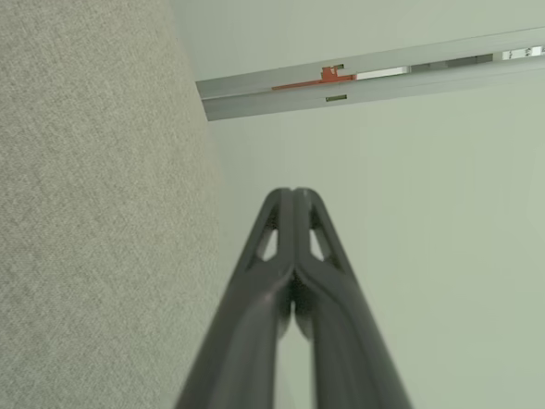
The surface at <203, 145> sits 16.5 in from the camera.
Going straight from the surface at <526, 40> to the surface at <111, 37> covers 25.0 in.
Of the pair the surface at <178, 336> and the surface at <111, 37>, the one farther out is the surface at <178, 336>.
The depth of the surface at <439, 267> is 36.7 in.
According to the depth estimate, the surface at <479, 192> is 32.3 in from the camera.
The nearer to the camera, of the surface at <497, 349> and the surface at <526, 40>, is the surface at <526, 40>.
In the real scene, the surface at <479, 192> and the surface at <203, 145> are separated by 23.6 in, point to point.
